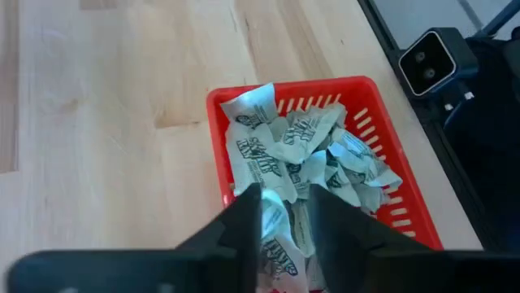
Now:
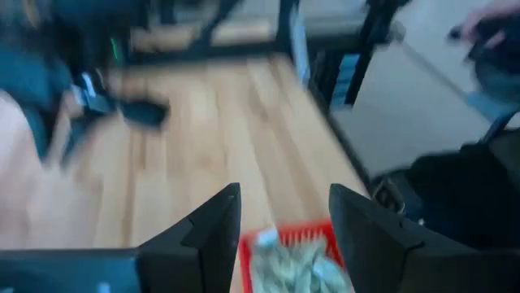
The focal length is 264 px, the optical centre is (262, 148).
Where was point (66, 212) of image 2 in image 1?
out of view
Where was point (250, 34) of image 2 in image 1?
out of view
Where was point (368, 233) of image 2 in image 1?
on the gripper
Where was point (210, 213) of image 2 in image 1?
on the gripper
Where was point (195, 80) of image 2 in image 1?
out of view
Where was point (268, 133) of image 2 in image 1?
out of view
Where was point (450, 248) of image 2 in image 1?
on the gripper
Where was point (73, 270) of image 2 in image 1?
on the gripper
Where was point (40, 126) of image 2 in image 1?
out of view
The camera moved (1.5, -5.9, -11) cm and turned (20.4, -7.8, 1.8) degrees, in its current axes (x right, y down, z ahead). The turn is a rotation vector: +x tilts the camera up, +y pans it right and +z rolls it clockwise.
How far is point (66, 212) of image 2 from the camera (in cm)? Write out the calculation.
Same point in image 1: out of view, so can't triangulate
Depth ≈ 32.9 cm
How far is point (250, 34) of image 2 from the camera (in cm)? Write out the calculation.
Same point in image 1: out of view, so can't triangulate
Depth ≈ 62.3 cm
